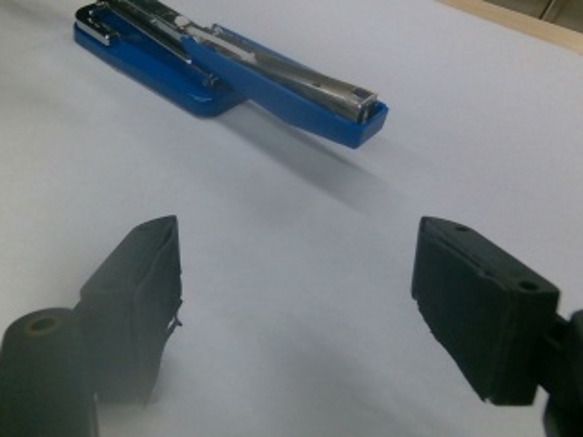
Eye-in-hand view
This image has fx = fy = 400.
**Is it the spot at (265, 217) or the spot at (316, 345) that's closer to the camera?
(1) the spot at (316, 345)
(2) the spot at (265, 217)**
(1) the spot at (316, 345)

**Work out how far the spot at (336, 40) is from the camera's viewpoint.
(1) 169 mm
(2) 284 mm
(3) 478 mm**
(2) 284 mm

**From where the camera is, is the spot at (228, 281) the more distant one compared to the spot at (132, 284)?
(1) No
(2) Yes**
(2) Yes

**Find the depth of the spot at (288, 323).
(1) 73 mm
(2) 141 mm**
(2) 141 mm

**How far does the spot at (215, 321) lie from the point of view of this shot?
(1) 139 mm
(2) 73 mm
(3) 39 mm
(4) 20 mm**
(1) 139 mm

